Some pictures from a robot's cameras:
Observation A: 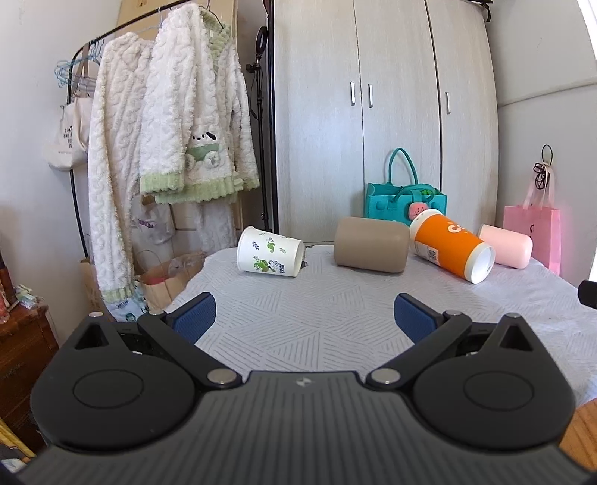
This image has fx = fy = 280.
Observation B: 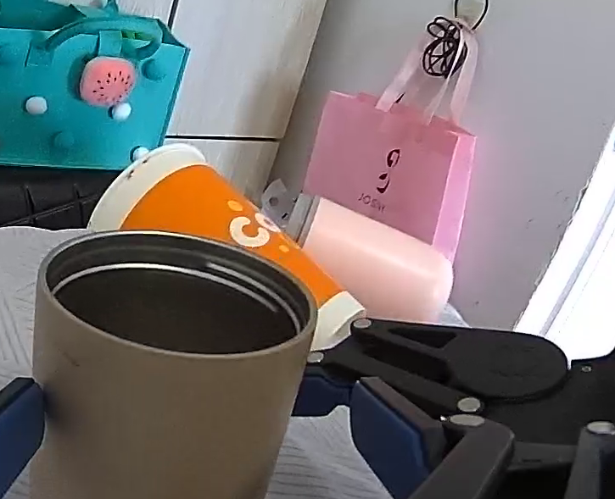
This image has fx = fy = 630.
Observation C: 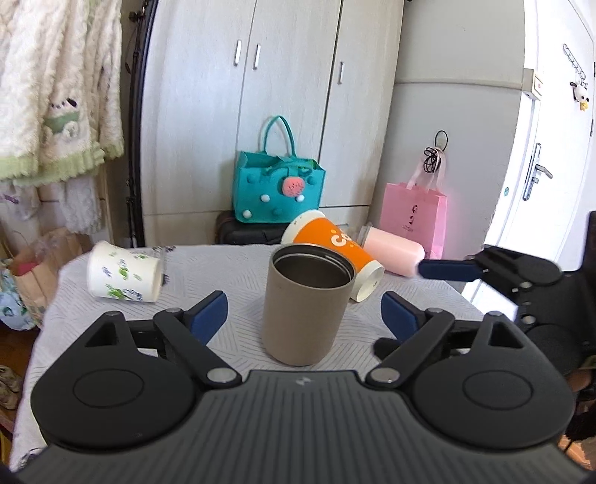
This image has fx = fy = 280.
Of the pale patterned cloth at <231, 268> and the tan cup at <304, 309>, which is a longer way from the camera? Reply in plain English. Of the pale patterned cloth at <231, 268> and the tan cup at <304, 309>, the one sitting further away is the pale patterned cloth.
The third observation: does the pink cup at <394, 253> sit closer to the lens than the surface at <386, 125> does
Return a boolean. True
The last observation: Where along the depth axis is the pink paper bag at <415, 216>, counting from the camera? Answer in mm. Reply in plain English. The z-distance from the camera to the pink paper bag at <415, 216> is 1012 mm.
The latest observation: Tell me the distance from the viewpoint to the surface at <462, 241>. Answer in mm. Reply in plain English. The picture puts the surface at <462, 241> at a depth of 887 mm.
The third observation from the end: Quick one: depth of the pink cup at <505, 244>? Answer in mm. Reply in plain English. The distance from the camera to the pink cup at <505, 244> is 377 mm.
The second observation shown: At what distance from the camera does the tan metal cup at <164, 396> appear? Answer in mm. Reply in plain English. Relative to the camera, the tan metal cup at <164, 396> sits at a depth of 128 mm.
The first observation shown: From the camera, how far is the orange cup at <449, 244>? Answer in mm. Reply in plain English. The distance from the camera to the orange cup at <449, 244> is 368 mm.
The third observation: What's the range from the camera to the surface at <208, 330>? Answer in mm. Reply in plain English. The estimated depth of the surface at <208, 330> from the camera is 116 mm.
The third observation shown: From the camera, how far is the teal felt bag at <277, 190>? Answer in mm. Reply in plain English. The teal felt bag at <277, 190> has a depth from the camera of 886 mm.
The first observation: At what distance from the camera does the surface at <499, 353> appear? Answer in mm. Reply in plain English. The picture puts the surface at <499, 353> at a depth of 57 mm.
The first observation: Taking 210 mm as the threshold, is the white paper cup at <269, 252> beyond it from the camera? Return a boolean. True
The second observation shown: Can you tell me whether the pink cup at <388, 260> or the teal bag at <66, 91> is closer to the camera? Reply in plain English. Of the pink cup at <388, 260> and the teal bag at <66, 91>, the lower depth value goes to the pink cup.
